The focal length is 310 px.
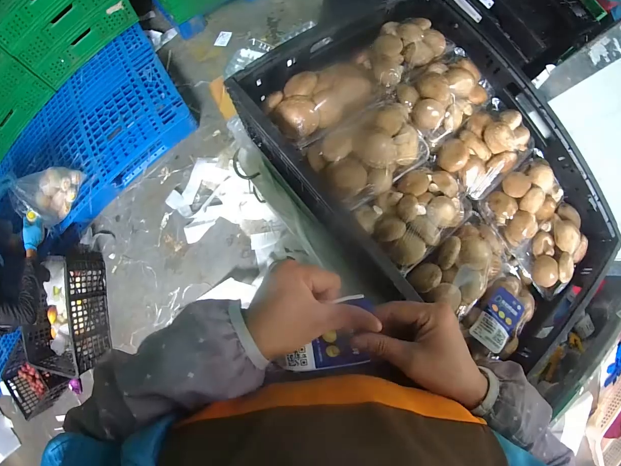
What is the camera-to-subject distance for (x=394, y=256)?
410mm

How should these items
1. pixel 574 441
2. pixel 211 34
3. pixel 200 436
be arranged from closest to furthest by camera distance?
pixel 200 436, pixel 574 441, pixel 211 34

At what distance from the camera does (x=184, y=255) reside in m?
1.251

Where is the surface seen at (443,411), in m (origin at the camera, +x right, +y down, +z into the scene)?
(0.098, 0.137, 0.193)

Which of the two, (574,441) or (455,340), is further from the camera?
(574,441)

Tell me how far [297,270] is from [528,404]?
0.794 ft

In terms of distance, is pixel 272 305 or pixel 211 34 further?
pixel 211 34

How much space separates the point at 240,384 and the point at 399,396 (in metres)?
0.119

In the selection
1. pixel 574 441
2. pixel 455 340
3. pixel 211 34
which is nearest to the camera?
pixel 455 340

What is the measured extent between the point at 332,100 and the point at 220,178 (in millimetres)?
934

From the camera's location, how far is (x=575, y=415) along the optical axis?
1.428 ft

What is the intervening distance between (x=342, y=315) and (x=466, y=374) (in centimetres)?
11.6

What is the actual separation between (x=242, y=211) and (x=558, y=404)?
4.160 feet

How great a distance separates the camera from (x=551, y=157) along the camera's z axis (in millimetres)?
419

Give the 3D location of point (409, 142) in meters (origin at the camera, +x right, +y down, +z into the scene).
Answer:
(0.136, -0.128, 0.408)

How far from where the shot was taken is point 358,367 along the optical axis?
25.1 centimetres

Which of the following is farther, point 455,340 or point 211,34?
point 211,34

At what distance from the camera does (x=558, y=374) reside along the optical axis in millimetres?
772

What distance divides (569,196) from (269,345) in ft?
1.874

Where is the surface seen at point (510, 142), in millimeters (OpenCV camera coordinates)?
(303, -144, 393)

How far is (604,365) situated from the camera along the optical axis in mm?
472

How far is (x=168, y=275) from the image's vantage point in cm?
124.9

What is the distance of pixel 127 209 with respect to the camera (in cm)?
126.2
